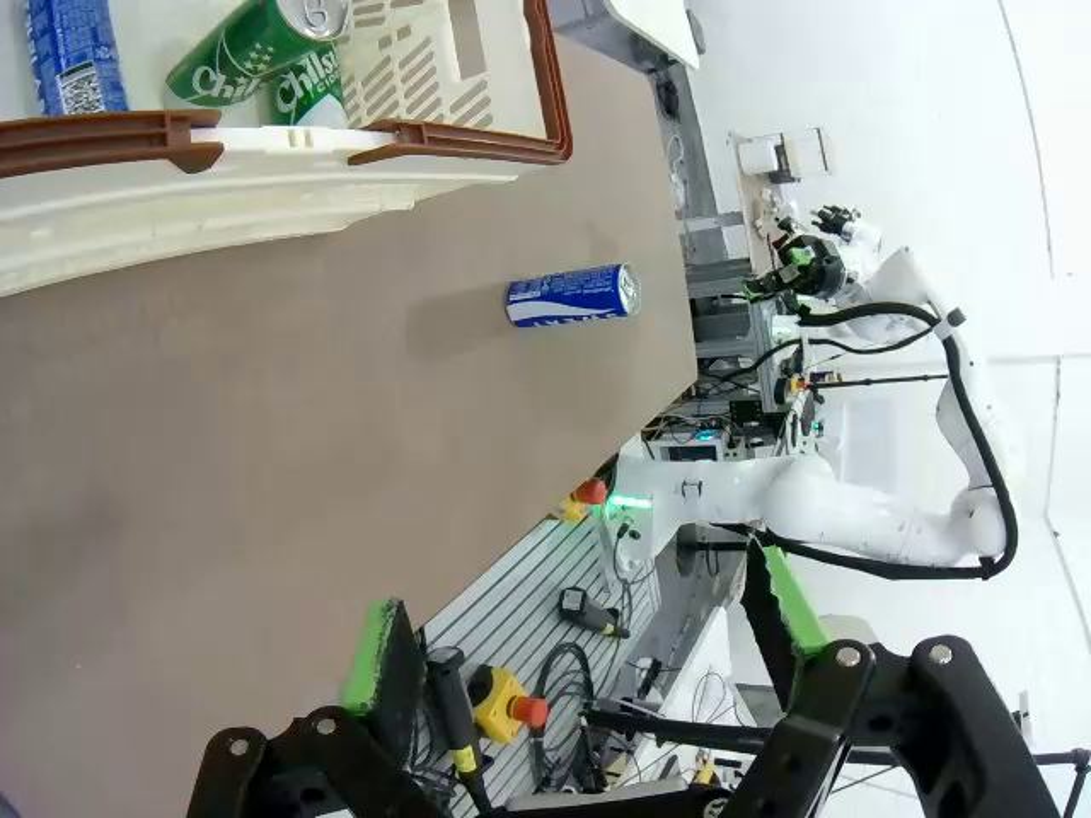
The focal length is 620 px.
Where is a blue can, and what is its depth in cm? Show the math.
Pixel: (592, 293)
Endpoints: (506, 306), (638, 287)
Apparent span = √((638 - 506)² + (306 - 287)²) = 133 px
Real span ≈ 13.7 cm
Distance = focal length · real span / apparent span = 620 · 13.7 / 133 = 63.9 cm
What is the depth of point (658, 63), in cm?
378.7
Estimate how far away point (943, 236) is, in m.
3.58
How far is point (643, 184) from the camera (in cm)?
96.9
